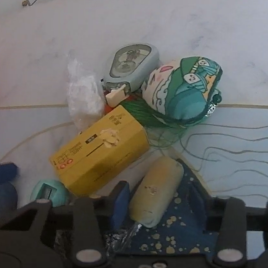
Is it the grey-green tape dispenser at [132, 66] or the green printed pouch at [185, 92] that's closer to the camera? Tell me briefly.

the green printed pouch

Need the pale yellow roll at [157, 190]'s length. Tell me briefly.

Estimated 0.052 m.

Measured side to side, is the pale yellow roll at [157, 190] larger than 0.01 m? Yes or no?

Yes.

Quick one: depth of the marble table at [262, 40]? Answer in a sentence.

It's about 0.257 m away.

